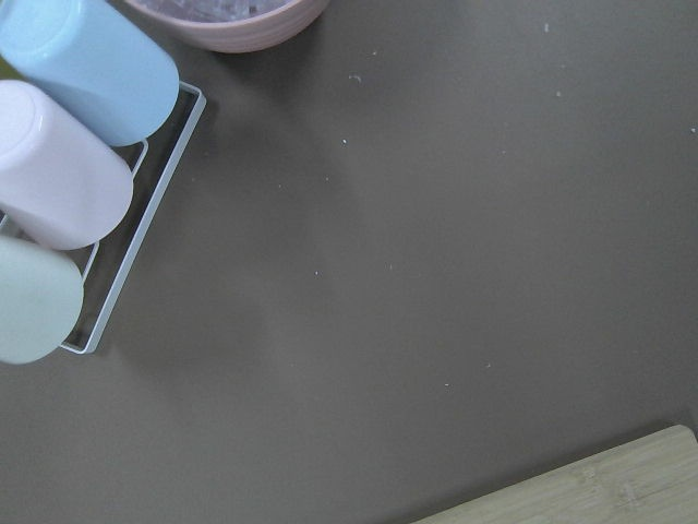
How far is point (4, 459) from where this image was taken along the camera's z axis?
395 millimetres

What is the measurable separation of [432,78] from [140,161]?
0.251 m

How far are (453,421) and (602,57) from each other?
1.069ft

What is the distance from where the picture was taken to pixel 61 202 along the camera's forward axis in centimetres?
29.4

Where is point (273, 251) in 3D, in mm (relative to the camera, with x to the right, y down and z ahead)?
(-62, -11, 411)

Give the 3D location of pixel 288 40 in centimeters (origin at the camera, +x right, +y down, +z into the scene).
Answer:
(-5.2, -19.1, 43.3)

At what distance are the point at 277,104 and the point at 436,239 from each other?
0.175 meters

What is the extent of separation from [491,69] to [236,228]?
0.251m

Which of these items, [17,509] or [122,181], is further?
[17,509]

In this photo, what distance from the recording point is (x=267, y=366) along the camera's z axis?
1.310 feet

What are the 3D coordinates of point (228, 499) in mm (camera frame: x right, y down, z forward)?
(-92, 179, 387)

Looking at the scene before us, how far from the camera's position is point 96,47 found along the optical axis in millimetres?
281

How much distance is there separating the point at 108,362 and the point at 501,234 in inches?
12.98

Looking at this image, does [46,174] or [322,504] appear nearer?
[46,174]

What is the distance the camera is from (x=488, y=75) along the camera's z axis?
42.6 cm

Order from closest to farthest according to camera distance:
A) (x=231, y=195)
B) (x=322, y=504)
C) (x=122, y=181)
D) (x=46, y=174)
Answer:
(x=46, y=174)
(x=122, y=181)
(x=322, y=504)
(x=231, y=195)

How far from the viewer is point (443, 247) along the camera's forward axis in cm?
40.8

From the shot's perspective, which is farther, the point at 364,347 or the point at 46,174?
the point at 364,347

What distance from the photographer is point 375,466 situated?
387 mm

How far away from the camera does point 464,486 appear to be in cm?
38.4

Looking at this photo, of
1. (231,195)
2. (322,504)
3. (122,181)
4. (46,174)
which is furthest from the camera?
(231,195)

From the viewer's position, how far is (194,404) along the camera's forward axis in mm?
397

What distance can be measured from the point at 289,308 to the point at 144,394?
0.433 feet
